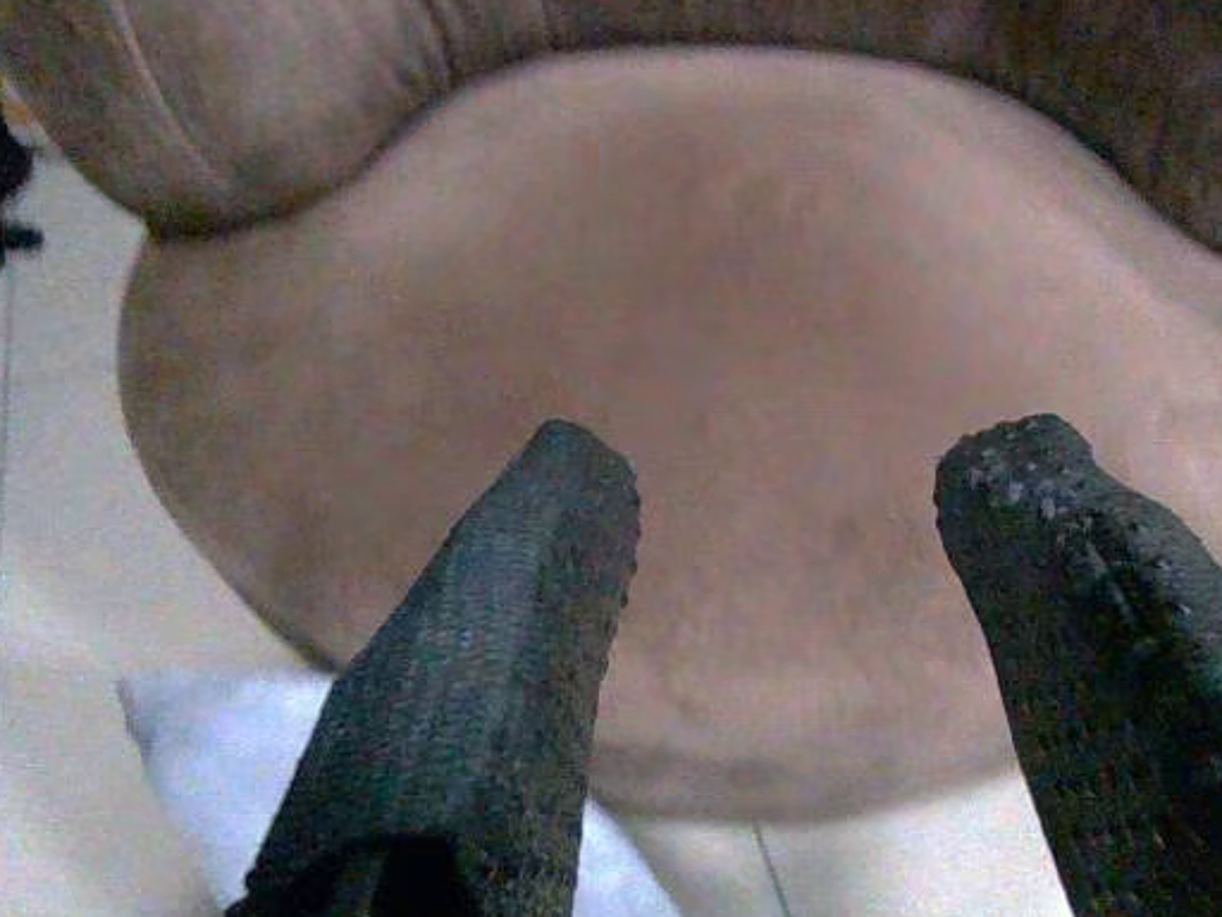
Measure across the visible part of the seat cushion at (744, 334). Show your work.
Actual size ≈ 54.1 cm
Edge pixels: (744, 51), (744, 815)
Apparent size = 815 - 51 = 764 px
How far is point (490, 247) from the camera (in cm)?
58.2
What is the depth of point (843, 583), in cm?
47.7
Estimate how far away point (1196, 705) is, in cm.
6.1
